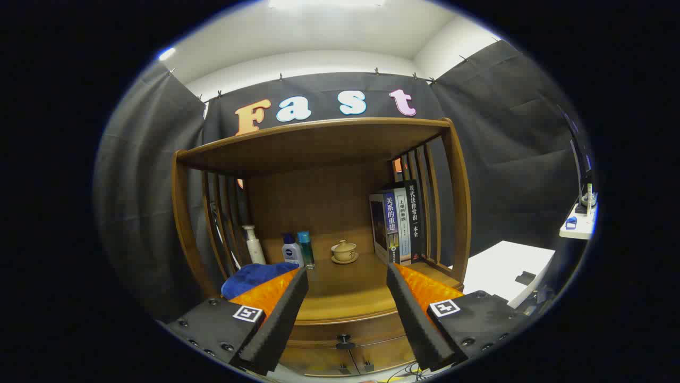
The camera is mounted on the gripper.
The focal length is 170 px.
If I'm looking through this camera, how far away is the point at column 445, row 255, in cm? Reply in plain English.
Looking through the camera, the point at column 445, row 255 is about 93.0 centimetres away.
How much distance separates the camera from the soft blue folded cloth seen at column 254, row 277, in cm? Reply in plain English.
From where the picture was taken, the soft blue folded cloth seen at column 254, row 277 is about 34.5 centimetres away.
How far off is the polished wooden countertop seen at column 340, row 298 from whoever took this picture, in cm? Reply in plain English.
The polished wooden countertop seen at column 340, row 298 is at a depth of 33.5 centimetres.
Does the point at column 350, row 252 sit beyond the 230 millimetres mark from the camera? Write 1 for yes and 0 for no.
1
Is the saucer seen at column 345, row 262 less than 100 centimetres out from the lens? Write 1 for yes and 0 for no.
1
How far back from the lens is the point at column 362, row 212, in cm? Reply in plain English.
Relative to the camera, the point at column 362, row 212 sits at a depth of 62.5 centimetres.
